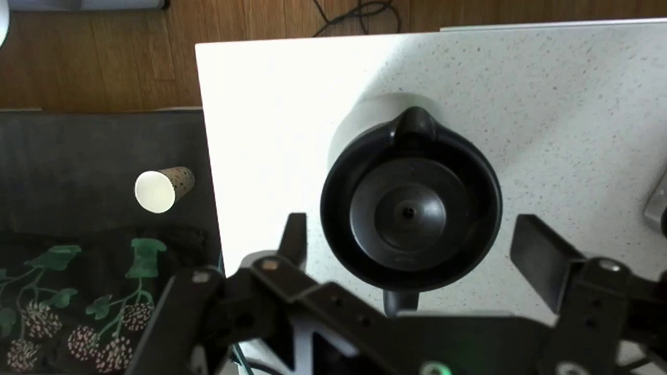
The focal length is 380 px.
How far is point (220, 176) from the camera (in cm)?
47.1
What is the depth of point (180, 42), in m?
1.352
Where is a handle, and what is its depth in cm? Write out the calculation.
Location: (400, 301)
Edges: (383, 303), (417, 306)
Size in pixels = √((417 − 383)² + (306 − 303)²) = 34 px
True size ≈ 2.8 cm
Distance from the camera = focal length × true size / size in pixels = 380 × 2.8 / 34 = 31.3 cm
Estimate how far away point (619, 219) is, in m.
0.440
